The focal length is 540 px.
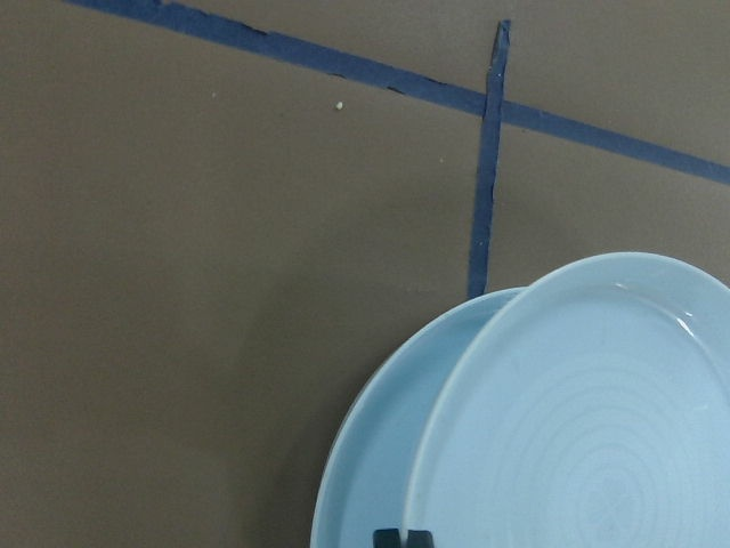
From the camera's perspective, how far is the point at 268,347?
7.56 inches

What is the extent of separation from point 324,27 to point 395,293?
10.3 centimetres

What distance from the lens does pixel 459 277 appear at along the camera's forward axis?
0.223m

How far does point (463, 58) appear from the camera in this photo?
0.224 meters

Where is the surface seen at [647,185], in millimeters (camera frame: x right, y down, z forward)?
(140, -49, 265)

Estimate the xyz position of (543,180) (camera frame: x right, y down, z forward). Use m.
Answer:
(0.080, -0.046, 0.240)

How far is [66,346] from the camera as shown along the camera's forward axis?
168 mm

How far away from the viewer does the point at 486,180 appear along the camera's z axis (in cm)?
22.8

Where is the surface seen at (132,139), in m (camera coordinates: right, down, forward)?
(-0.075, -0.047, 0.175)

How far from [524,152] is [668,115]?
95 millimetres

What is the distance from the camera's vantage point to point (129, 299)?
174mm

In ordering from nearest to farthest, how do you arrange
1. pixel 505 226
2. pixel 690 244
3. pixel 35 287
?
pixel 35 287 < pixel 505 226 < pixel 690 244

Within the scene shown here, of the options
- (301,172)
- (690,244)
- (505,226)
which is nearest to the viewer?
(301,172)

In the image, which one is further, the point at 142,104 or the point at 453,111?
the point at 453,111

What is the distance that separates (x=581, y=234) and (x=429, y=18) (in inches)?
4.57

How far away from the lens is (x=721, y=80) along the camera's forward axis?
288 mm

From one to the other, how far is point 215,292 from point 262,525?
0.277ft

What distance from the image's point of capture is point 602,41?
0.255 m

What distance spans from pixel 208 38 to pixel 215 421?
132 millimetres

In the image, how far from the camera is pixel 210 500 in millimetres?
184

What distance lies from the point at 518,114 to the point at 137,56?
6.04 inches

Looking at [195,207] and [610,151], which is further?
[610,151]
